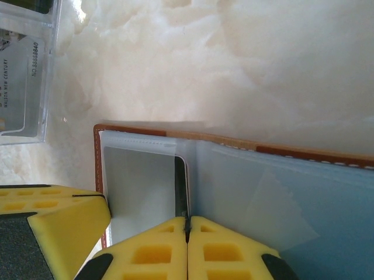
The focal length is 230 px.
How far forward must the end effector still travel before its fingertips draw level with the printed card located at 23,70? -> 100 mm
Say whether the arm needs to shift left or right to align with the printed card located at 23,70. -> left
